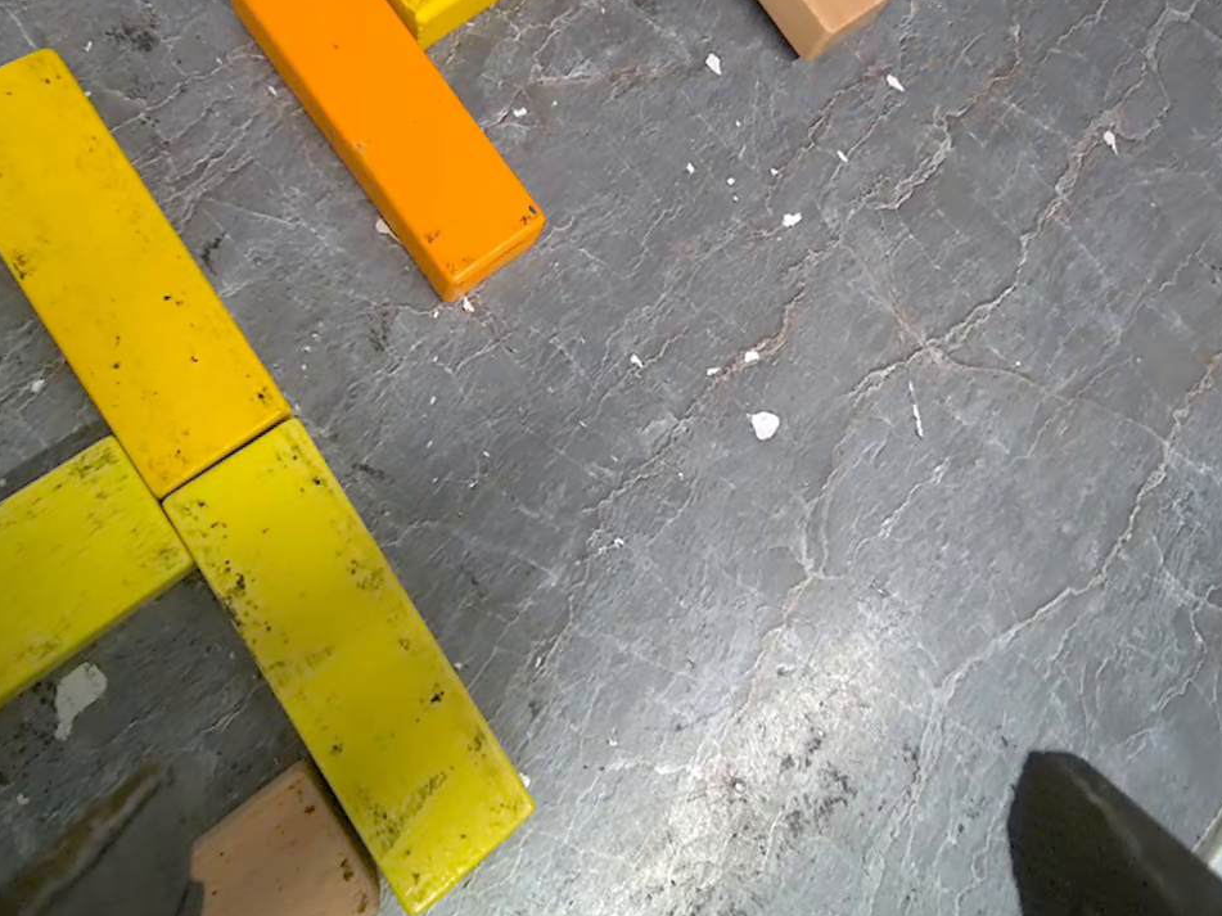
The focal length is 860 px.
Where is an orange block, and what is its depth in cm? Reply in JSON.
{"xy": [428, 167], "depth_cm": 20.0}
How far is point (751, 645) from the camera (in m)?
0.20
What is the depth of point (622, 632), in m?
0.20
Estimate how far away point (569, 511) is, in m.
0.20
